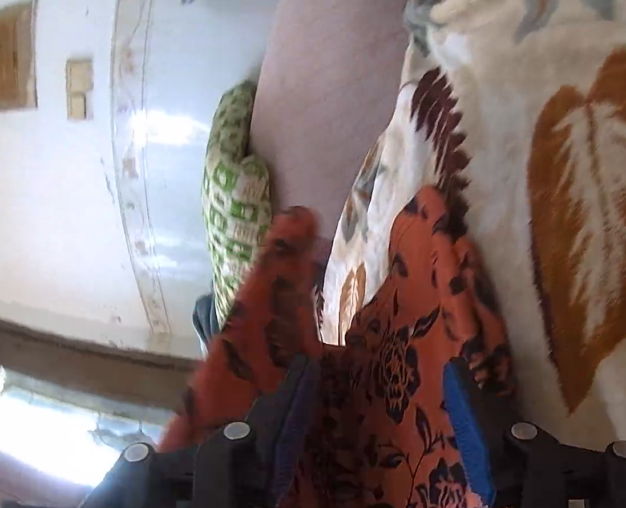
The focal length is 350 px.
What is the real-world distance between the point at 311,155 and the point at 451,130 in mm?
268

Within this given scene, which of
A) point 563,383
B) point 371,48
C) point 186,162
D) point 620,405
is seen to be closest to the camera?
point 620,405

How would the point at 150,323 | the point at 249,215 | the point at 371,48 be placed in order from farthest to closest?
the point at 150,323, the point at 249,215, the point at 371,48

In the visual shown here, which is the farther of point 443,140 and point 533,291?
point 443,140

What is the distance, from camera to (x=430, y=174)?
0.948ft

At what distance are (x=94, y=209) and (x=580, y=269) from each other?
1.181 m

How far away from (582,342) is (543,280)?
0.043 metres

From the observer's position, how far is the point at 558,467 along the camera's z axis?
1.98 inches

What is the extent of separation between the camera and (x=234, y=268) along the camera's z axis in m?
0.582

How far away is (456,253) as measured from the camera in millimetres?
195

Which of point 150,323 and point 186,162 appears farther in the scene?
point 150,323

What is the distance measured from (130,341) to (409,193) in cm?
142.2

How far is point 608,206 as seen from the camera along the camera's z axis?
0.112 meters

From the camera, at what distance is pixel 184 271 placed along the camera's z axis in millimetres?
1147

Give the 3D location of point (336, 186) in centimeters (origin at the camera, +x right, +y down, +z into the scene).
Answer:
(3.5, -10.2, 52.1)

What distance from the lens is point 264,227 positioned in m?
0.557

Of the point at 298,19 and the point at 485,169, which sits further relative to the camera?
the point at 298,19

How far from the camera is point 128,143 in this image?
2.665 feet

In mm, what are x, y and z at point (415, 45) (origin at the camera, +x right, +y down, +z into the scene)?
(94, -214, 299)

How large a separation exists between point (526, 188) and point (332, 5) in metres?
0.345

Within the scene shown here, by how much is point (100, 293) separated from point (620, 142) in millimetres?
1527

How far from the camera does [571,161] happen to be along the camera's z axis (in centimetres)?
13.7

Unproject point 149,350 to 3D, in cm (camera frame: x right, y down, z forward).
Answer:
(-70.9, 39.4, 134.0)
